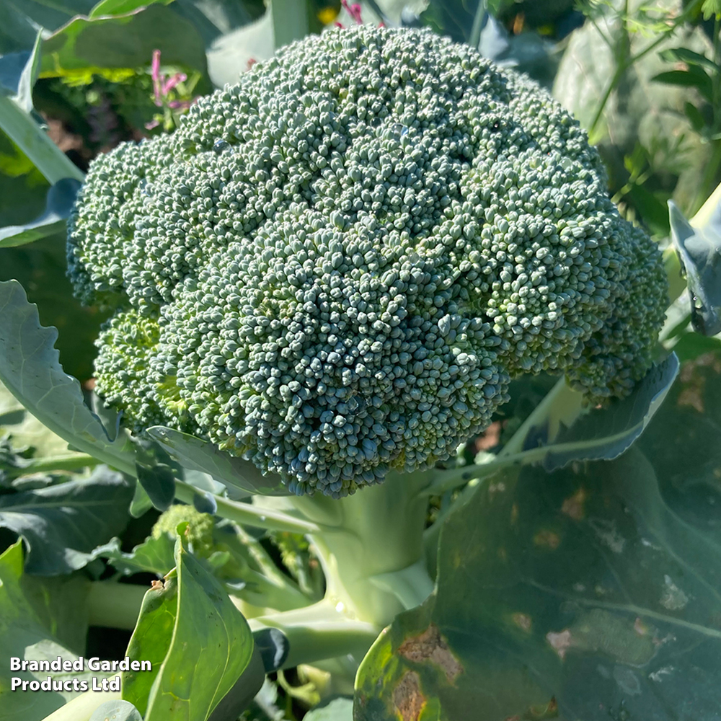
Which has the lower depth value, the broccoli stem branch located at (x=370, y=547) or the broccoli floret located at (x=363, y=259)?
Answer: The broccoli floret.
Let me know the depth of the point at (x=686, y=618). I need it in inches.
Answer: 10.6 inches.
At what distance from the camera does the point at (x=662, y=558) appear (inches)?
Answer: 10.9 inches.
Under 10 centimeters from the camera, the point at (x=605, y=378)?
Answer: No.
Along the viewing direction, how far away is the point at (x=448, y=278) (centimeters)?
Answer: 24.9 centimeters.
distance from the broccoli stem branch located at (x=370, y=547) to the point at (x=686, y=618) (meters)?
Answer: 0.092 meters.
